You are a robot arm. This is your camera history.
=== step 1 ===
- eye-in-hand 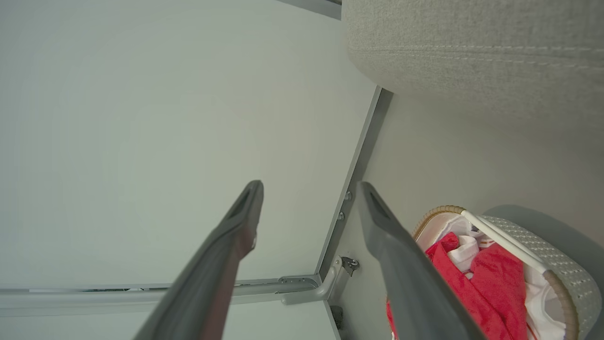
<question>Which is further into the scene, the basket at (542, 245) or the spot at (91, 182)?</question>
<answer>the spot at (91, 182)</answer>
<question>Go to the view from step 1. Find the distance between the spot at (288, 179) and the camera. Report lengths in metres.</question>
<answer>approx. 0.802 m</answer>
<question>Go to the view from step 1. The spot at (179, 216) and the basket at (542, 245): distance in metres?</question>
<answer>approx. 0.885 m</answer>
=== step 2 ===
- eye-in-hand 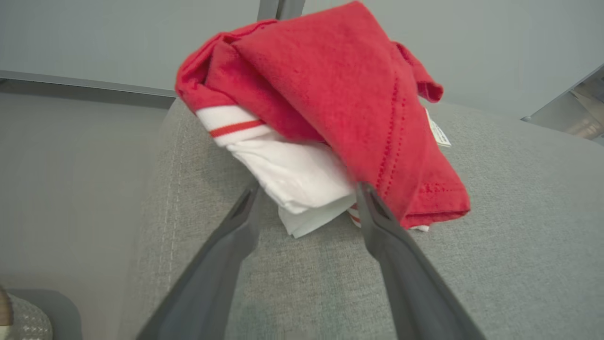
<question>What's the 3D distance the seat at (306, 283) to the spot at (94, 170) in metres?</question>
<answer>approx. 0.578 m</answer>
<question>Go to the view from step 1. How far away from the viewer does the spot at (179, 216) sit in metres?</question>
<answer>approx. 0.767 m</answer>
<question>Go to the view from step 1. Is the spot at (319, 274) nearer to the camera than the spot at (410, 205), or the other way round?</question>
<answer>the spot at (410, 205)</answer>
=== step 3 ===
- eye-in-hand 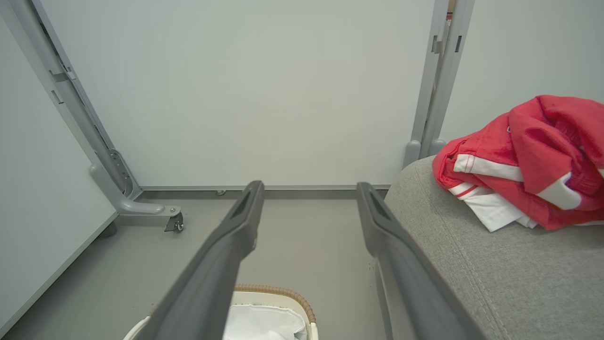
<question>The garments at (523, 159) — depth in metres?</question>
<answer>approx. 0.224 m</answer>
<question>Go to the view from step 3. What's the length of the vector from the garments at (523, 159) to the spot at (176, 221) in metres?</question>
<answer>approx. 0.860 m</answer>
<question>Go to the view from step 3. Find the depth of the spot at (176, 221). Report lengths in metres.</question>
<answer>approx. 0.761 m</answer>
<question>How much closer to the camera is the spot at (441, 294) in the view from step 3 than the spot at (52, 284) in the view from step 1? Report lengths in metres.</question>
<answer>0.679 m</answer>
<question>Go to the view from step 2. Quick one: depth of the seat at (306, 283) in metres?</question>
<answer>approx. 0.132 m</answer>
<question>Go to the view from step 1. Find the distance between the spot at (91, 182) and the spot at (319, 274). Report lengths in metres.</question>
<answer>approx. 0.940 m</answer>
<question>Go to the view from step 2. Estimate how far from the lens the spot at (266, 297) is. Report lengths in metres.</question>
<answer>approx. 0.128 m</answer>
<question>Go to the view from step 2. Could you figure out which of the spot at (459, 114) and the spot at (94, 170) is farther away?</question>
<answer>the spot at (94, 170)</answer>
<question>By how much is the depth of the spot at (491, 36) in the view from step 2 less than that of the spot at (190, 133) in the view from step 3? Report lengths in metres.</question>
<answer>0.221 m</answer>
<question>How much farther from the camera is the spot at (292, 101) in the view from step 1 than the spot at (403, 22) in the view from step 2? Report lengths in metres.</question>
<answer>0.204 m</answer>
